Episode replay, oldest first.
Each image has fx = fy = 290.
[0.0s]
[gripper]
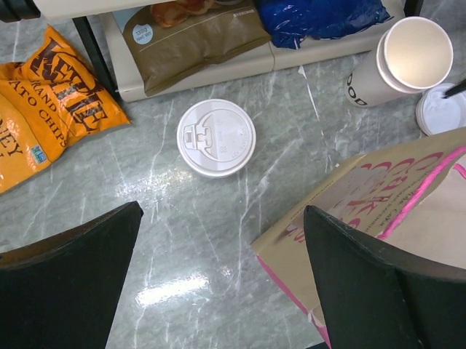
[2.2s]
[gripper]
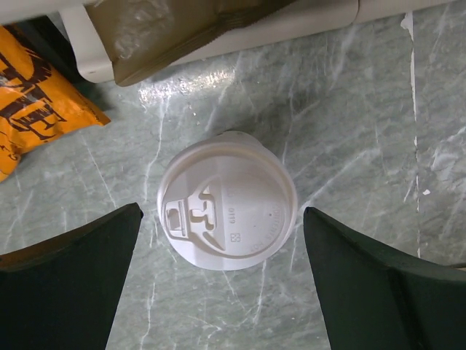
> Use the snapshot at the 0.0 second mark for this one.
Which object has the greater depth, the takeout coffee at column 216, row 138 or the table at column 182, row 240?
the table
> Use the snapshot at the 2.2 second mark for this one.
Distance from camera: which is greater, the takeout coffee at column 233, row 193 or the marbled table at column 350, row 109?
the marbled table
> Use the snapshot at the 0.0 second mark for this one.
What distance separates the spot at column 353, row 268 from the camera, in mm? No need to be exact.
about 88 millimeters
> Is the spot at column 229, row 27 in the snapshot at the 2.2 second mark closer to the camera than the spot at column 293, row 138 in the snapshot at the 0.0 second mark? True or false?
true
